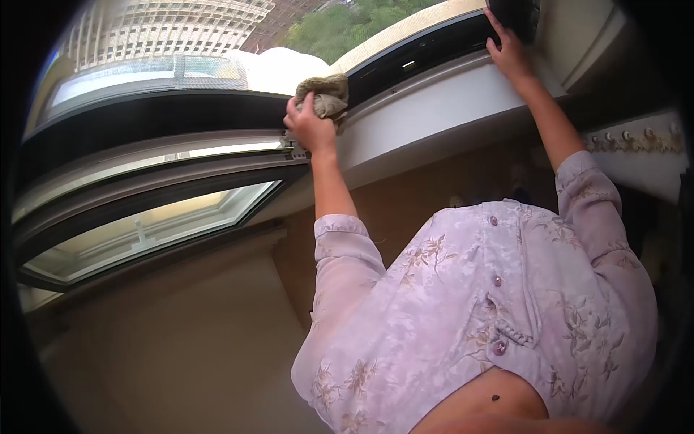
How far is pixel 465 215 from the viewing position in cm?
25.0

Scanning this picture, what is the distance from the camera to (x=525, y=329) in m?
0.125

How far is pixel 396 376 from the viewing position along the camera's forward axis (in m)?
0.154

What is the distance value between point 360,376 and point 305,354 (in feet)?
0.221

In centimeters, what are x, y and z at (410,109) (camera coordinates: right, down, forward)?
(12.2, -24.4, 41.2)

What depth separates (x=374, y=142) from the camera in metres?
0.485

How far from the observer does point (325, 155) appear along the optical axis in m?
0.384

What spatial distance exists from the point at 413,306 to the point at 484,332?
7.6 centimetres

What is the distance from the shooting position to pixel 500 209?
0.228 m

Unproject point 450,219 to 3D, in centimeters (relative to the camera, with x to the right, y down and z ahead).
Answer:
(12.2, -0.9, 26.0)

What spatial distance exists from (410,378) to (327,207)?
1.032 ft

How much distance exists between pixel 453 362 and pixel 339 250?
10.40 inches

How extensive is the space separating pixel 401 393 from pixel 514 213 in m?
0.231

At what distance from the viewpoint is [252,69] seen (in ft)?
4.656

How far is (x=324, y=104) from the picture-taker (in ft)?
1.268

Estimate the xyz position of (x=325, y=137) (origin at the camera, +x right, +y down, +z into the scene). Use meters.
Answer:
(-0.048, -0.159, 0.379)

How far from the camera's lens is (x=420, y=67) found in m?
0.359
